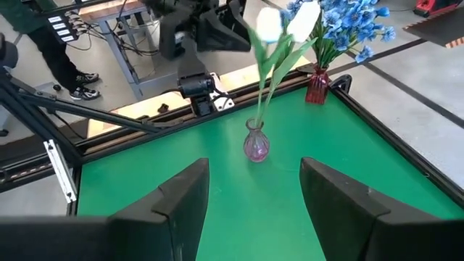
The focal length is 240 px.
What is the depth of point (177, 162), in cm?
58.6
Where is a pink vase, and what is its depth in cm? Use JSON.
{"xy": [257, 145], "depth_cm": 51.2}
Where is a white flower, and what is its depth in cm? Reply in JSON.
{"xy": [300, 27], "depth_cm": 35.2}
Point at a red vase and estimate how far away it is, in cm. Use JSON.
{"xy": [317, 84], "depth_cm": 62.4}
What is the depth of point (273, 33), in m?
0.353
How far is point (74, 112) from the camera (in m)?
0.522
